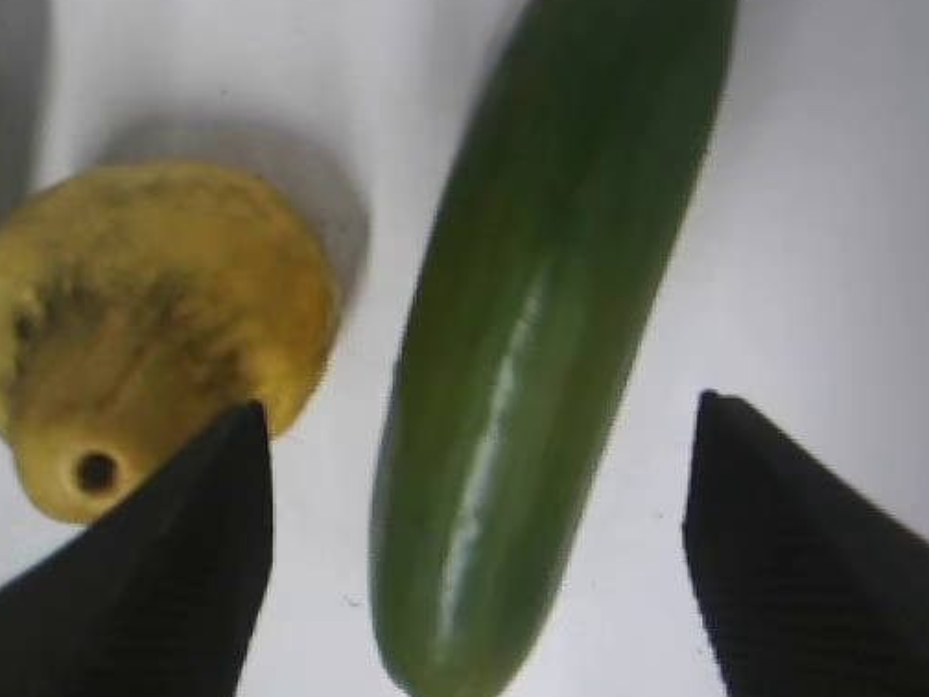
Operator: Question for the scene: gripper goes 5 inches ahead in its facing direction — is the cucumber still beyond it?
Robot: no
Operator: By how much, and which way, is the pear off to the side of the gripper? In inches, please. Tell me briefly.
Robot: Close to 2.2 inches to the left.
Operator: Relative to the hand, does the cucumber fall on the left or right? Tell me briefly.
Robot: Looks like right.
